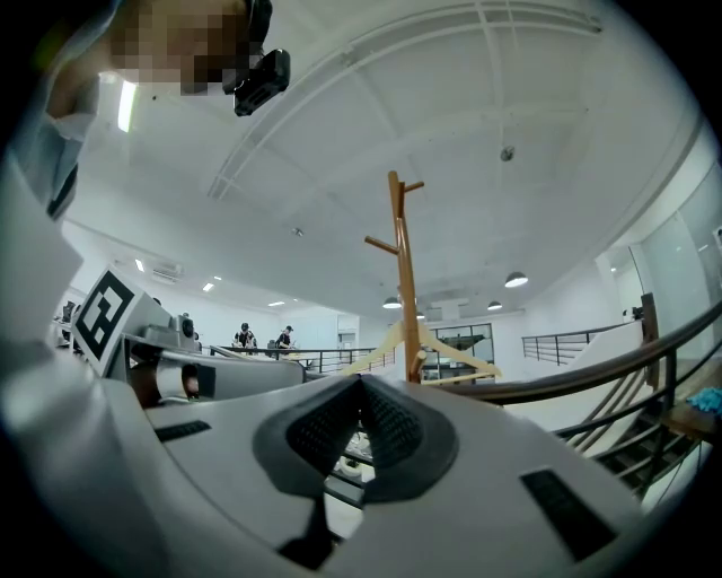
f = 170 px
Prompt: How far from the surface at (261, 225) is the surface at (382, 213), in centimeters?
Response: 235.2 cm.

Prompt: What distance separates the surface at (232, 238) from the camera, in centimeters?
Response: 269.9 cm.

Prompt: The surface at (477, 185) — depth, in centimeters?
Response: 225.5 cm.

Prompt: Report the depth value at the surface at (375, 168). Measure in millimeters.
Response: 2194 mm.

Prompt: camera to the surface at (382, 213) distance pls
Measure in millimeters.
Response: 2995 mm.

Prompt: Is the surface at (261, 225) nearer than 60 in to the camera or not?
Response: No.

